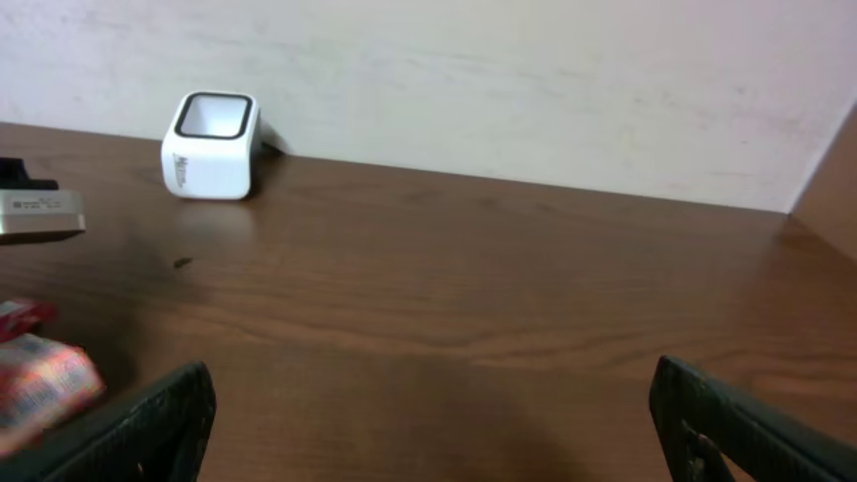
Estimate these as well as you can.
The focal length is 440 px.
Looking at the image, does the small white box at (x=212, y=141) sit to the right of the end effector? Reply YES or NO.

NO

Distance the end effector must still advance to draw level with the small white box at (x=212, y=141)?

Approximately 38.0 centimeters.

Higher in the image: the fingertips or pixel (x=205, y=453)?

The fingertips.

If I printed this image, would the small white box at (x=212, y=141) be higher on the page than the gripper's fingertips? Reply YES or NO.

YES.

